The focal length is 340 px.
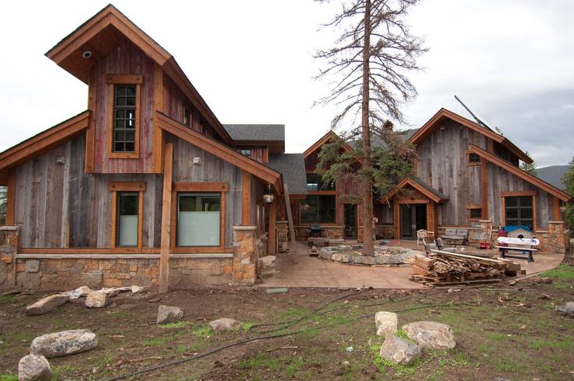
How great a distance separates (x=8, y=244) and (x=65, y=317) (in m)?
3.85

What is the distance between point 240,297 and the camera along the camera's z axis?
8.23m

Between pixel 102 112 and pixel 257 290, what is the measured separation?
639 cm

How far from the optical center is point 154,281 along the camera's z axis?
30.0 ft

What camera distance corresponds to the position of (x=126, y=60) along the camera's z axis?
9.44m

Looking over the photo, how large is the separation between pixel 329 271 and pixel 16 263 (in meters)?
9.00

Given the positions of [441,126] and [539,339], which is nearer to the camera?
[539,339]

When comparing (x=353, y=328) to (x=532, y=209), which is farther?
(x=532, y=209)

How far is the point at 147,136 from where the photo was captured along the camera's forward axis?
30.5 ft

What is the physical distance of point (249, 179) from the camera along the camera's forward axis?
9.37 m

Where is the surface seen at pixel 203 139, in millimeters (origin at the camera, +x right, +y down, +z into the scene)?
(-2222, -1358, 9036)

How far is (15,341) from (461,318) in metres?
7.92

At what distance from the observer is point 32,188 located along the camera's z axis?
9.48 metres

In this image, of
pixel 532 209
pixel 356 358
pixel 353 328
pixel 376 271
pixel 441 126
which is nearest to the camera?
pixel 356 358

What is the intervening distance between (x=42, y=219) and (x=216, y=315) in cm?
612

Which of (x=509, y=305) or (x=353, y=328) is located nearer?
(x=353, y=328)

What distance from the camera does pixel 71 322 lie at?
675cm

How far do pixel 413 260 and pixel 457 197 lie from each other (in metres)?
10.8

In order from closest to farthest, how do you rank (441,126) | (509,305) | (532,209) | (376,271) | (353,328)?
(353,328), (509,305), (376,271), (532,209), (441,126)

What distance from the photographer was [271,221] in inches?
598

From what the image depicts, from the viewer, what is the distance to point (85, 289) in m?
8.56

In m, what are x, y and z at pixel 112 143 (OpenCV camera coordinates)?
(-4.74, -1.26, 9.29)

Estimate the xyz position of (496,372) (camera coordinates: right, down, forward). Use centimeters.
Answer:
(261, 227, 420)
